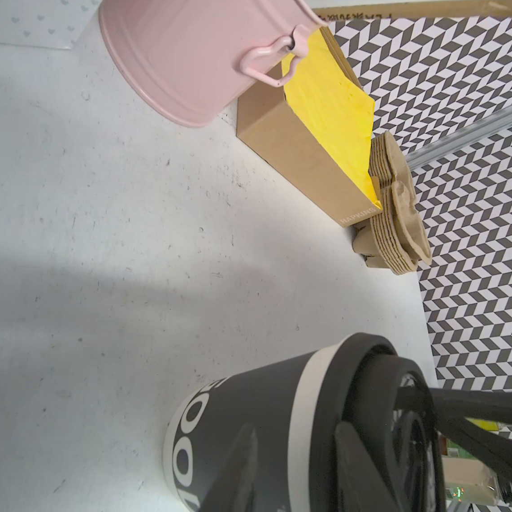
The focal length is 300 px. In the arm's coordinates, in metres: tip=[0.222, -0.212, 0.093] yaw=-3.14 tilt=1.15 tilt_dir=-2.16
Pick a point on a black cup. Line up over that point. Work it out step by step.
Black cup: pixel (267, 389)
Spot straight below the gripper: (133, 428)
Offset right in the picture ≈ 0.014 m
Offset up in the picture ≈ 0.016 m
Picture right, in the arm's axes = (cos(yaw), sin(yaw)) = (cos(-3.14), sin(-3.14)) = (-1.000, -0.002)
Picture up, in the arm's axes = (-sin(yaw), cos(yaw)) = (0.002, -1.000)
Move = offset right * picture right + offset up * picture up = 0.014 * (-1.000, -0.002) + 0.016 * (0.002, -1.000) = (-0.014, -0.016) m
Goal = tip + move = (0.222, -0.212) + (-0.014, -0.016) = (0.208, -0.228) m
Distance to move = sqrt((-0.014)^2 + (-0.016)^2) = 0.021 m
Lined up already (within 0.02 m)? 0.021 >= 0.02, so no
